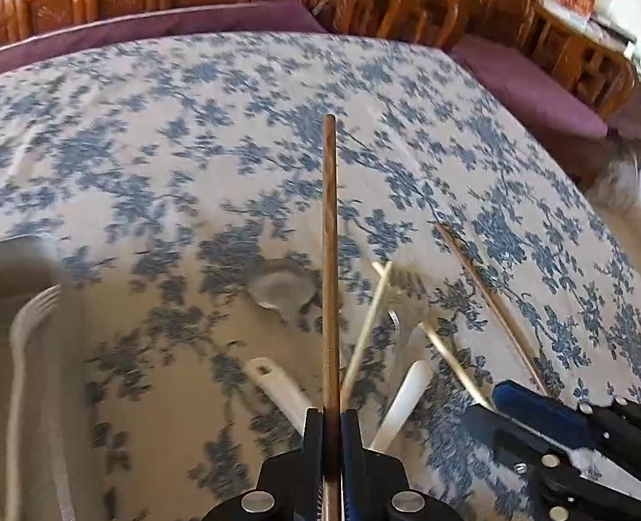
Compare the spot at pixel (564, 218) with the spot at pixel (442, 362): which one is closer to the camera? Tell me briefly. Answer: Going with the spot at pixel (442, 362).
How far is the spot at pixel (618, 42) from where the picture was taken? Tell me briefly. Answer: Close to 47.2 inches.
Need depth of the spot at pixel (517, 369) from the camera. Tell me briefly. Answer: Estimated at 10.2 inches.
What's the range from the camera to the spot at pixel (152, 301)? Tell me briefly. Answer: 9.7 inches or so.
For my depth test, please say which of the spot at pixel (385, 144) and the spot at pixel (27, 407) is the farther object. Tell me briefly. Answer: The spot at pixel (385, 144) is further away.
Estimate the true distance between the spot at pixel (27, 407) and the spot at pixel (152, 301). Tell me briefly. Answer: Roughly 4.2 inches in a straight line.
